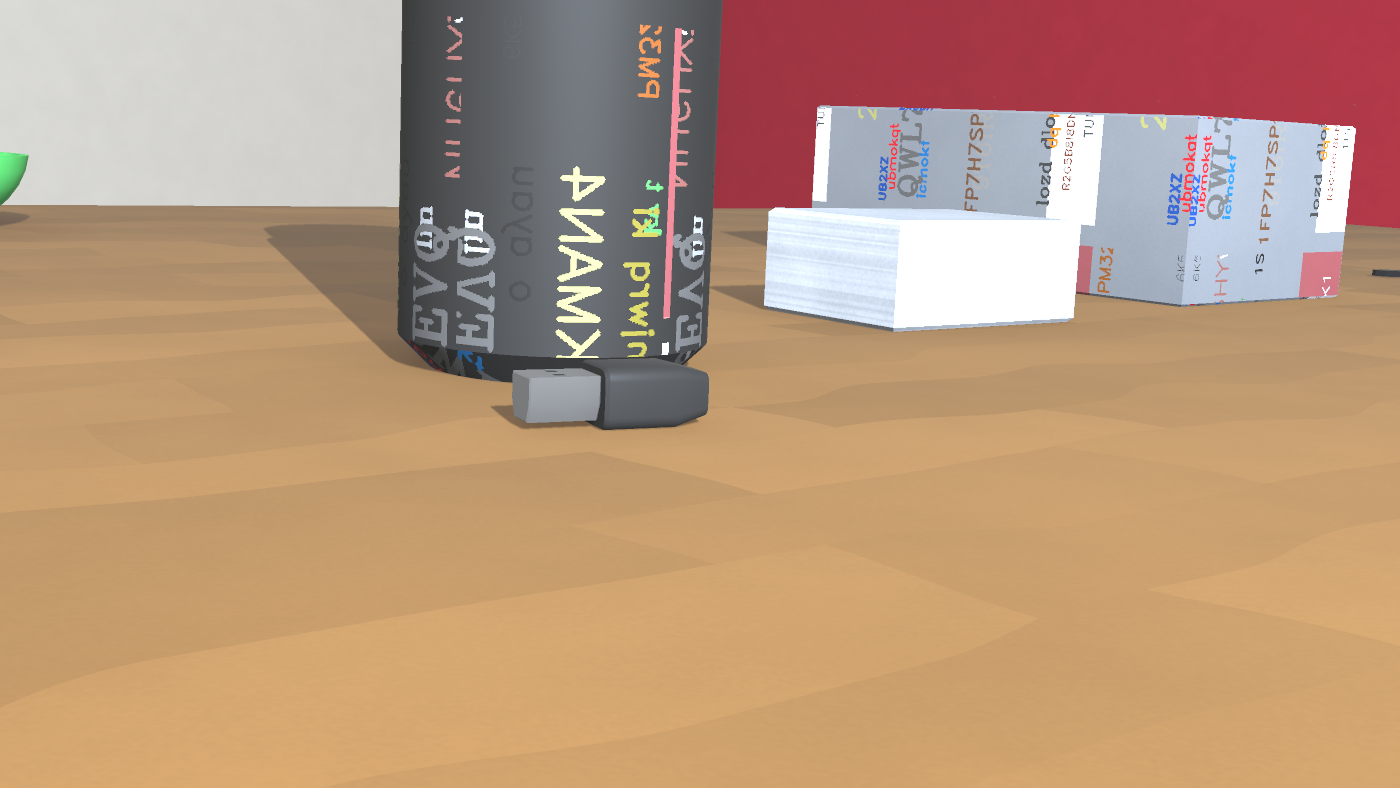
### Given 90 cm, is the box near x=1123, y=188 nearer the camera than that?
Yes.

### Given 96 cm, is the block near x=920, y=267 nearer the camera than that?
Yes.

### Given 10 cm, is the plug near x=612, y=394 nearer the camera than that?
No.

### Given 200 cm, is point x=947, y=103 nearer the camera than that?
No.

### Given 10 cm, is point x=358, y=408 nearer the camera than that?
No.

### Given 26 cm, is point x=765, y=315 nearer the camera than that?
No.

